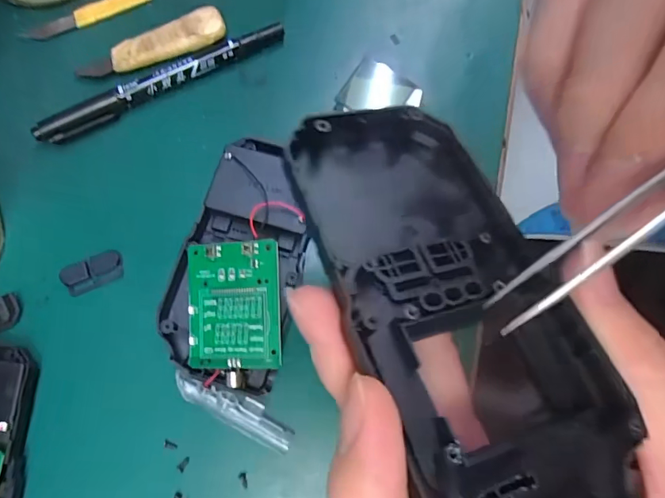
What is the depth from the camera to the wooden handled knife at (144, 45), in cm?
24.2
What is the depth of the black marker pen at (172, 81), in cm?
23.9
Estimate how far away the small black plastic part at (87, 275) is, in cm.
22.4
